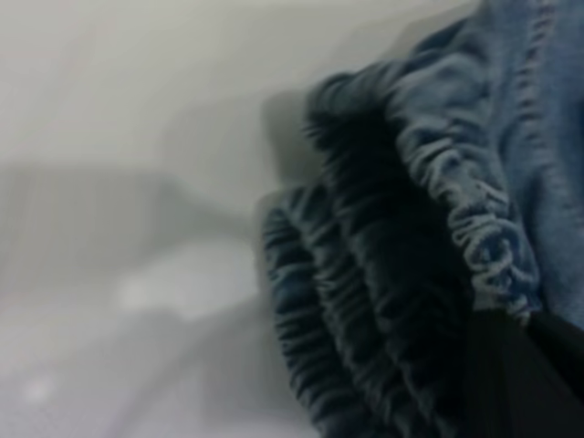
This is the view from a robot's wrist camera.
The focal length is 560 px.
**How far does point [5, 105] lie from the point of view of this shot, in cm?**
Estimated at 16.7 centimeters.

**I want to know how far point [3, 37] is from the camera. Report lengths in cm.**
Its depth is about 16.8 centimeters.

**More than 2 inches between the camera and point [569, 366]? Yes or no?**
Yes

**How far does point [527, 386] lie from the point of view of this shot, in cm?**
I'd say 9.4 centimeters.

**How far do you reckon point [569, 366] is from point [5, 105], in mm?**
Just about 162 millimeters.

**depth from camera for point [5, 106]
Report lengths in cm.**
About 16.7 centimeters.

